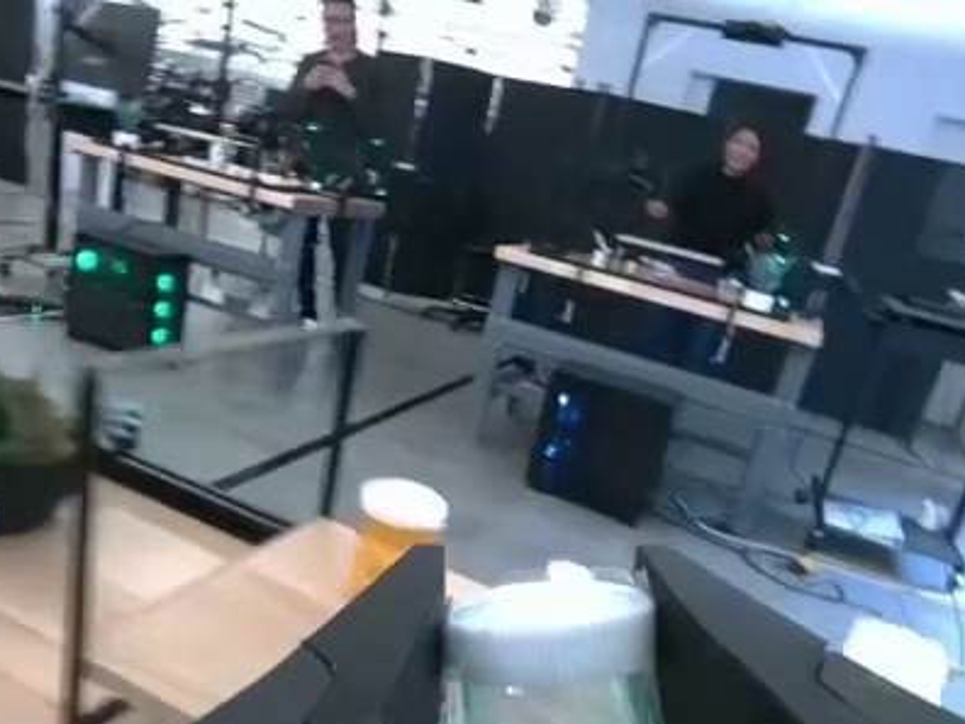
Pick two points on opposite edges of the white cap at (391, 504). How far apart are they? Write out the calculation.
Physical size ~ 4.6 cm
Edges: (361, 504), (447, 504)
Apparent size = 447 - 361 = 86 px
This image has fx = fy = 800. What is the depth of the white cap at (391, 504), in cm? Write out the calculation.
Depth = focal length * physical size / apparent size = 800 * 4.6 / 86 = 42.8 cm
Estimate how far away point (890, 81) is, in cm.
379.7
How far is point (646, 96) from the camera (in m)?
3.93
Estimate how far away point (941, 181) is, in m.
2.96
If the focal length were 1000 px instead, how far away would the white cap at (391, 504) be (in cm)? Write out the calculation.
Depth = focal length * physical size / apparent size = 1000 * 4.6 / 86 = 53.5 cm
